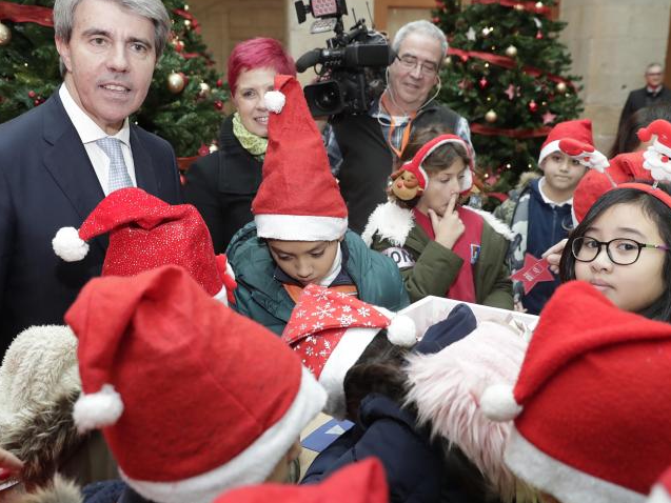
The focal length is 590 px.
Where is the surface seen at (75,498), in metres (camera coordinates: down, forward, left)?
(0.42, 0.99, 0.44)

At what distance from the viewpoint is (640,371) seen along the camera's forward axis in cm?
74

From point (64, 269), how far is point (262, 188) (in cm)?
60

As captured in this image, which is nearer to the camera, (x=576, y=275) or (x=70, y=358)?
(x=70, y=358)

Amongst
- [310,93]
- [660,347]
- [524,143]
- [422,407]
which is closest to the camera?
[660,347]

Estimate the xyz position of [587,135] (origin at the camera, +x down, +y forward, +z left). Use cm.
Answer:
(-53, 267, -115)

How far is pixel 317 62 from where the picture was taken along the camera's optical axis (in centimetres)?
263

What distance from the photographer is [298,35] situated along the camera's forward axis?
16.3 feet

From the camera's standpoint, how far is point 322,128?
3.36 metres

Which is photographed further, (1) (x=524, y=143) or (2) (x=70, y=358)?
(1) (x=524, y=143)

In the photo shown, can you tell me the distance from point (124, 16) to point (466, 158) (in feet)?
4.30

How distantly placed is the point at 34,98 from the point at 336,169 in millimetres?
1366

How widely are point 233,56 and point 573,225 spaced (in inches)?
63.6

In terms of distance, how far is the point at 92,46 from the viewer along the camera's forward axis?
63.3 inches

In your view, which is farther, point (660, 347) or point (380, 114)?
point (380, 114)

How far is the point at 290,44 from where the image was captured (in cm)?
500

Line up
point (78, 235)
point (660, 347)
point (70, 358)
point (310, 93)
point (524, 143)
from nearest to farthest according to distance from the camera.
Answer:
point (660, 347)
point (70, 358)
point (78, 235)
point (310, 93)
point (524, 143)

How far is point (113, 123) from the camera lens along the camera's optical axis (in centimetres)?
175

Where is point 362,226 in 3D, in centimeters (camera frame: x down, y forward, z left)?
(-12, 281, -13)

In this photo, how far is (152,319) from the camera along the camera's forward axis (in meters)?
0.79

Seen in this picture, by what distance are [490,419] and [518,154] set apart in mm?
4231

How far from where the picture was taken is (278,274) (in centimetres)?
185

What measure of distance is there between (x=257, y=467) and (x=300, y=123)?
1.14 meters
